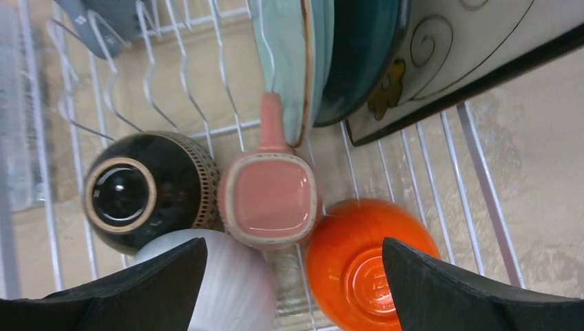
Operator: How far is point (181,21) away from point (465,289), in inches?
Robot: About 13.3in apart.
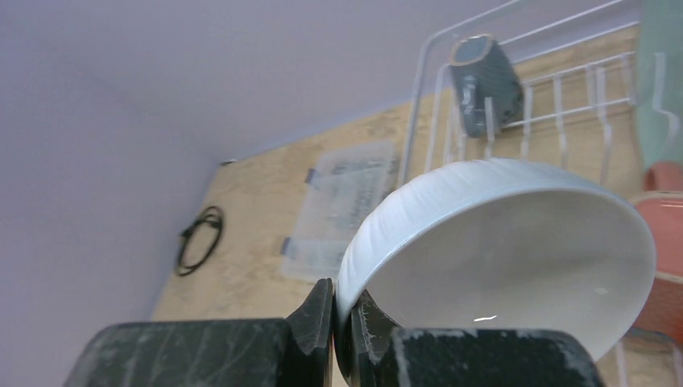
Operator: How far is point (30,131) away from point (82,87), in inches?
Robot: About 5.1in apart.
